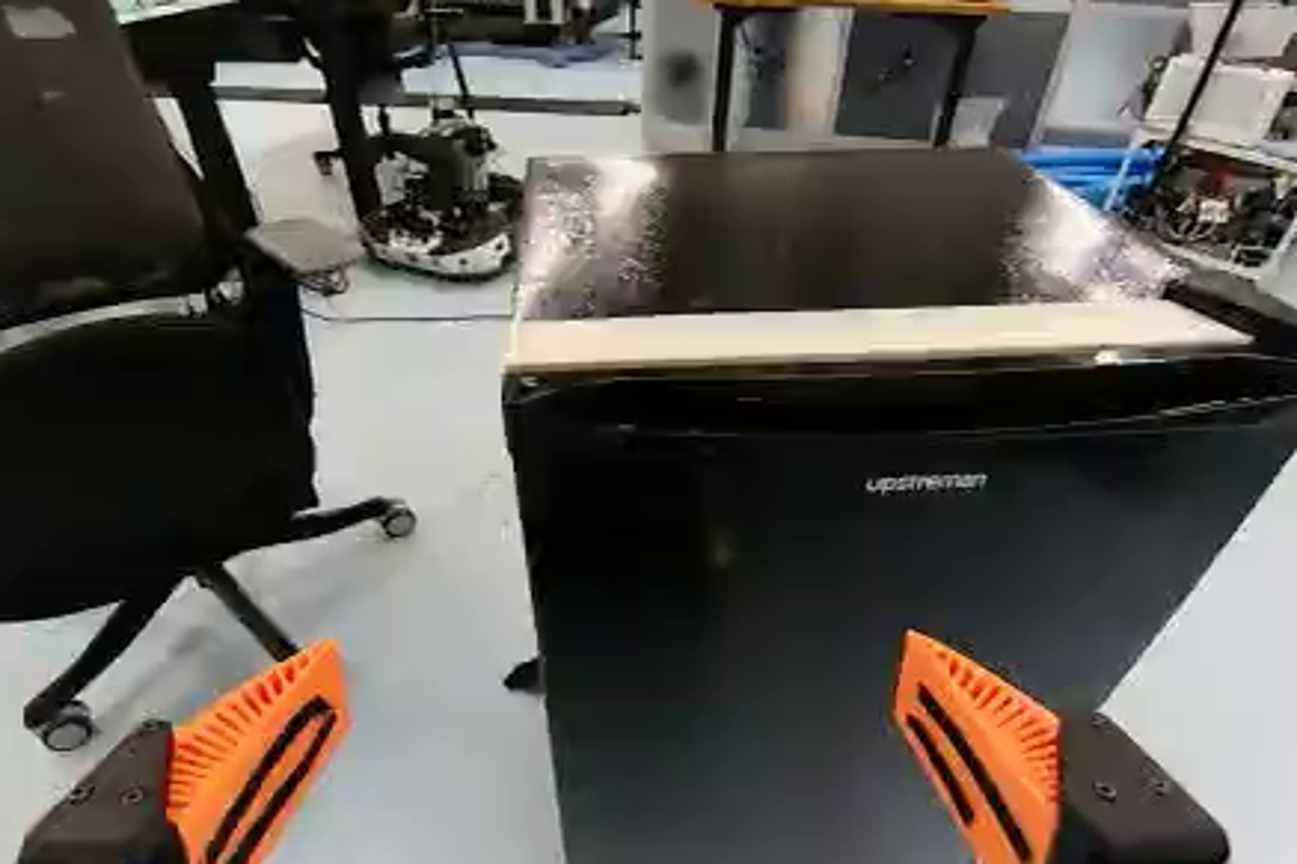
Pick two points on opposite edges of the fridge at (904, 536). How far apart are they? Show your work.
True span ≈ 44.8 cm
Endpoints: (525, 555), (1243, 520)
Apparent span = sqrt((1243 - 525)^2 + (555 - 520)^2) = 719 px
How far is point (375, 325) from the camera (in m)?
2.022
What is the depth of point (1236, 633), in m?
1.206
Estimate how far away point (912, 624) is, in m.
0.480
